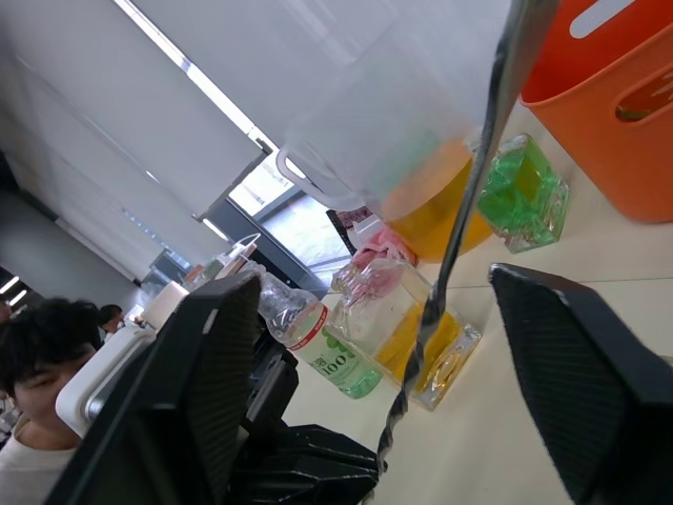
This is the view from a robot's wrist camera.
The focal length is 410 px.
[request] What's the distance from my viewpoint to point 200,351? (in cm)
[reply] about 6.5 cm
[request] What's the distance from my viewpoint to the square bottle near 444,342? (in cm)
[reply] about 38.9 cm
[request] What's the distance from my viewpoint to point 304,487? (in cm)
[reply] about 14.9 cm
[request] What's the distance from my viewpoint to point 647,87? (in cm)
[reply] about 28.0 cm
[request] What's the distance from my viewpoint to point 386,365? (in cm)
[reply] about 37.0 cm
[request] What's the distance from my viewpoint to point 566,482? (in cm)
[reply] about 7.5 cm
